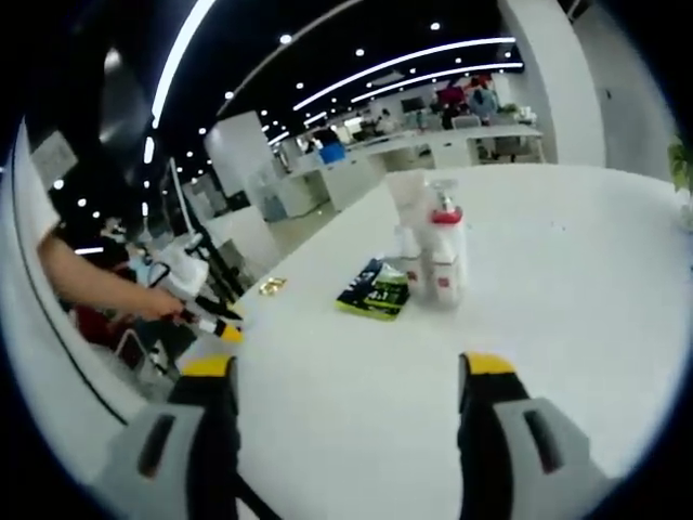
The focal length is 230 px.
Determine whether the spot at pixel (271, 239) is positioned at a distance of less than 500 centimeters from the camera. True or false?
True
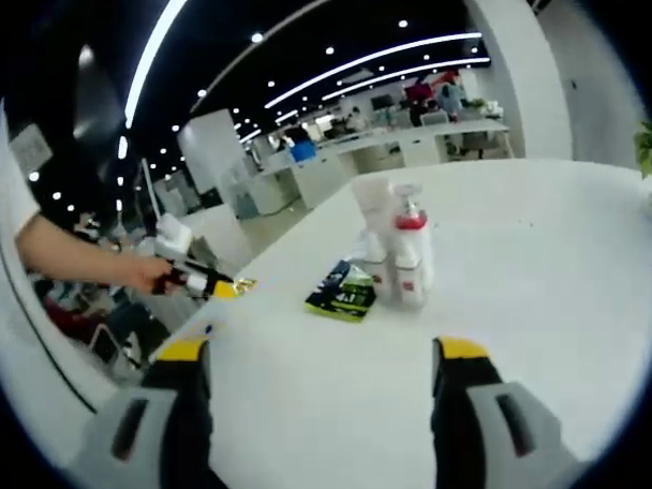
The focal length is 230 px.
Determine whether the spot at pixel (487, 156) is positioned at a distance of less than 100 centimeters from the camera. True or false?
False
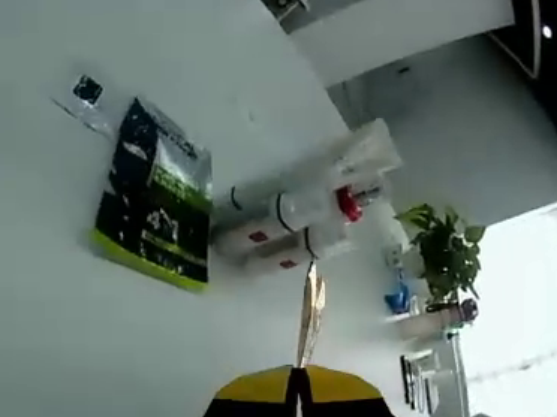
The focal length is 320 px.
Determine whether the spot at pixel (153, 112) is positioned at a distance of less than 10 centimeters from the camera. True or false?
False
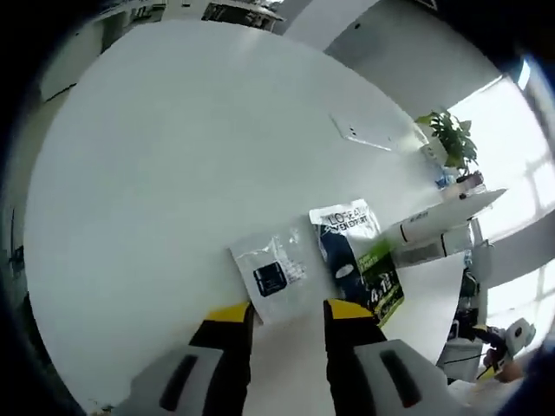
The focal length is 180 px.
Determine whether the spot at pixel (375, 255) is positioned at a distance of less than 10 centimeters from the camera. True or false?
False
